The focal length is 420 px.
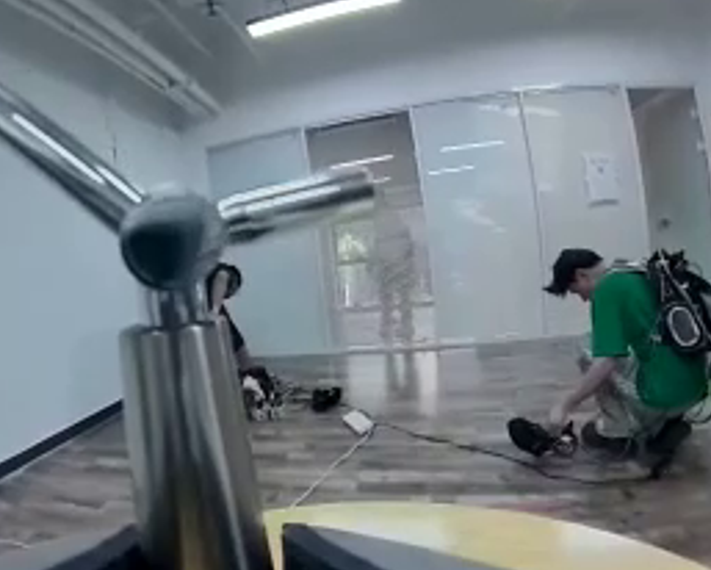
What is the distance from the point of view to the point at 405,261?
4.512m

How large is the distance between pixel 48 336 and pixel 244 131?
3.275 m

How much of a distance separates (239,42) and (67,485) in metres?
4.892

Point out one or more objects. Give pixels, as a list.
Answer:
- upright post [192, 455]

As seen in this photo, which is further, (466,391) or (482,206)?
(482,206)

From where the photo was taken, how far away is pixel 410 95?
14.527ft

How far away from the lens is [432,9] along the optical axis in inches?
169.93

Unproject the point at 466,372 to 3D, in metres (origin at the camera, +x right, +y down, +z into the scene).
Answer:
(0.901, 0.679, 3.435)

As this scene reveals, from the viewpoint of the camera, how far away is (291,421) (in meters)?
2.487

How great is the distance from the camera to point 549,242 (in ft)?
14.216

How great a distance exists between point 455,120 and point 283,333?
291.1 cm

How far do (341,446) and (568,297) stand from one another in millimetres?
3209

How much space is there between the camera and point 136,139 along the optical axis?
145.21 inches

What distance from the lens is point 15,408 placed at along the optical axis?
190.7 centimetres

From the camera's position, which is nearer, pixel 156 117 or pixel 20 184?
pixel 20 184

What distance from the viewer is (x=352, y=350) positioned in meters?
4.583

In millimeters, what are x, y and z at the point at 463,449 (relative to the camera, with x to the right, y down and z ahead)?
(562, 793, 2054)

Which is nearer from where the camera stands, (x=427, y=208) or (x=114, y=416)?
(x=114, y=416)
